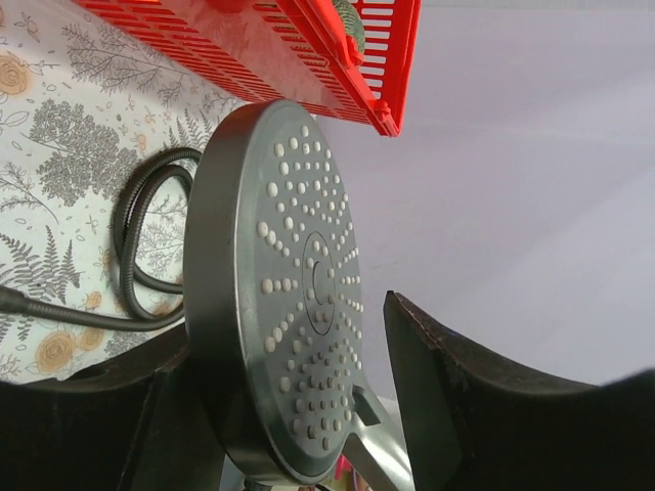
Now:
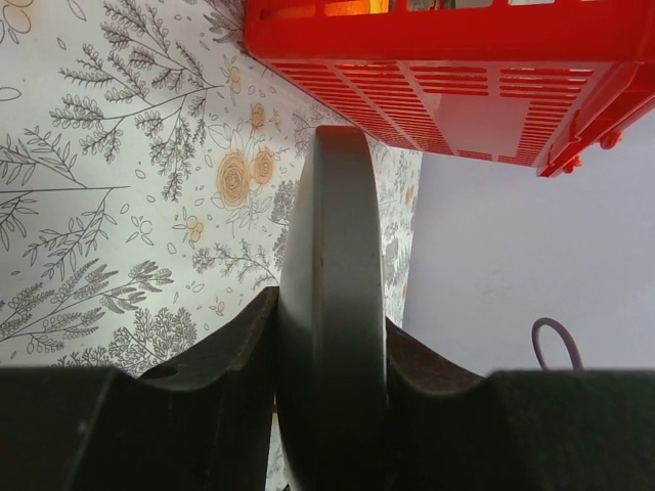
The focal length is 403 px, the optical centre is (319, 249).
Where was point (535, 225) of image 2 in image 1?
[420, 201]
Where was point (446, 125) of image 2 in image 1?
[241, 57]
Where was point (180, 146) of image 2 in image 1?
out of view
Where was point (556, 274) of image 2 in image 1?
[437, 250]
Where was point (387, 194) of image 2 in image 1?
hidden
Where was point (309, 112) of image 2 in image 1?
[97, 33]
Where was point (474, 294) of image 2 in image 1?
[363, 268]
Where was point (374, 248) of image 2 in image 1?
moved
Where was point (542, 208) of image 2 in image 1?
[427, 184]
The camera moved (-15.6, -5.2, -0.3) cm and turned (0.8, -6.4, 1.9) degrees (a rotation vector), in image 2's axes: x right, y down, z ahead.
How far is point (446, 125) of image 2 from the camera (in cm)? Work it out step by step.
In image 1: (241, 57)
Lens distortion: small
Corrected for the turn = (241, 57) rotated by (-0.8, 6.4, -1.9) degrees = (281, 69)
Disparity in x = 281 − 446 = -165 px
Pixels from centre = 281 − 319 = -38 px
Depth = (focal length × move right − pixels from centre × move ahead) / disparity = (403 × (-15.6) − (-38) × (-0.3)) / (-165) = (-6286.8 − 11.4) / (-165) = -6298.2 / (-165) = 38.2 cm
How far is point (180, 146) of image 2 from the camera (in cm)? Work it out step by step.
In image 1: out of view, so can't triangulate
Depth ≈ 23.8 cm
